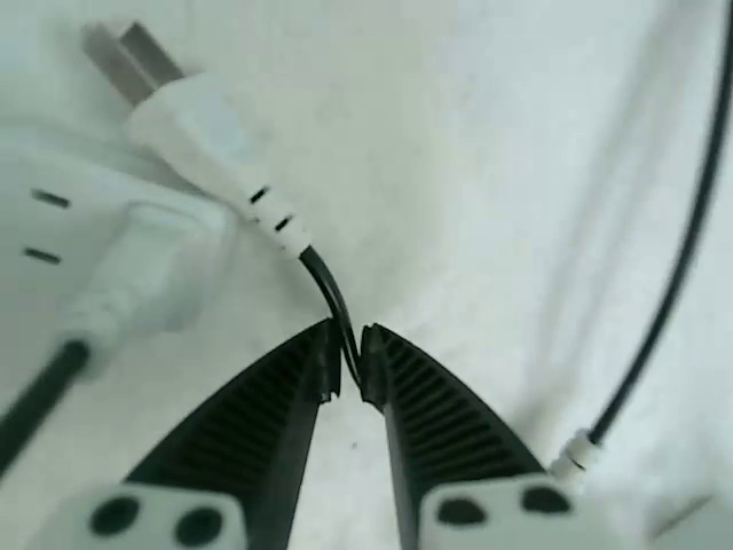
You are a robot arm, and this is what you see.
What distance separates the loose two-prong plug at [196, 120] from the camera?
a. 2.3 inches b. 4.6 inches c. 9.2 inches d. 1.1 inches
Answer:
b
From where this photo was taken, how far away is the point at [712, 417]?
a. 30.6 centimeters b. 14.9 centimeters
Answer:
b
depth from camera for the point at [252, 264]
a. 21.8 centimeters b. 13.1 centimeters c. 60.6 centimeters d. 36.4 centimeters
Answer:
b
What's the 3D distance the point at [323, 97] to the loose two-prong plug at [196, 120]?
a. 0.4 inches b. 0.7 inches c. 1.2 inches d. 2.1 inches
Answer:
c
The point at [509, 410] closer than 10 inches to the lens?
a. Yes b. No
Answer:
a
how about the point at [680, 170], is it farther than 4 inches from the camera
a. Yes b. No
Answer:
a
